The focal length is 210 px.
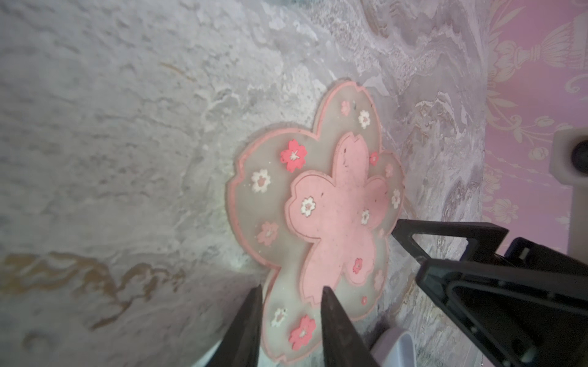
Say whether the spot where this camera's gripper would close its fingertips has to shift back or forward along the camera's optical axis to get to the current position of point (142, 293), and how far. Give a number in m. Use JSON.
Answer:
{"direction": "back", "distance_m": 0.026}

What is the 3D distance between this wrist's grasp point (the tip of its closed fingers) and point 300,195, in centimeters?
4.5

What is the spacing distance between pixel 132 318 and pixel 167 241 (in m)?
0.025

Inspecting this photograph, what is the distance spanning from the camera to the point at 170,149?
0.071m

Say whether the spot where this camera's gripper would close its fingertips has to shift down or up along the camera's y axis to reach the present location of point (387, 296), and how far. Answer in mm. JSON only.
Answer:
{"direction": "down", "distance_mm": 46}

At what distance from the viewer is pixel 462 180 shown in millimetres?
308

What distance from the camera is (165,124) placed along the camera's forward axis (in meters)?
0.070

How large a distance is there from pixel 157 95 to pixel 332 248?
0.363 ft

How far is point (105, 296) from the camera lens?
0.206 ft

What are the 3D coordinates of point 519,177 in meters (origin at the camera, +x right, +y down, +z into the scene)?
(0.452, -0.005, 0.409)

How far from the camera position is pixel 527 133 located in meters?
0.383

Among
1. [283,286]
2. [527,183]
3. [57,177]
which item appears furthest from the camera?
[527,183]

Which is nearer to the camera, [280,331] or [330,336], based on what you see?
[330,336]

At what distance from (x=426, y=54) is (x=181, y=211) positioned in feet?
0.789

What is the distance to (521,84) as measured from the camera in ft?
1.219

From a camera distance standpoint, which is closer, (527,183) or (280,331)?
(280,331)

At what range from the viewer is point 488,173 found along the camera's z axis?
0.440 m

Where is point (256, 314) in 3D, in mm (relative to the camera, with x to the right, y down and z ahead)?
(-14, 49, 80)

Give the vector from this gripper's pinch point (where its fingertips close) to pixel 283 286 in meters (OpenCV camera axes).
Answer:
(-0.003, -0.001, 0.010)

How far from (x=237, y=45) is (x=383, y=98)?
4.53 inches

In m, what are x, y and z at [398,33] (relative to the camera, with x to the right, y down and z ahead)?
(0.084, -0.107, 0.161)

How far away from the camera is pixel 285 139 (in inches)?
3.96

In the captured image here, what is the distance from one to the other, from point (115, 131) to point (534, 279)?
172mm

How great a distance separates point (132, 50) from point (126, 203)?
0.044 metres

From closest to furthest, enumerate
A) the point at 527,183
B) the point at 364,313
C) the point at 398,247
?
the point at 364,313, the point at 398,247, the point at 527,183

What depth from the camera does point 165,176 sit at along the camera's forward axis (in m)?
0.070

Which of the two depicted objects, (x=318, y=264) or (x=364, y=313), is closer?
(x=318, y=264)
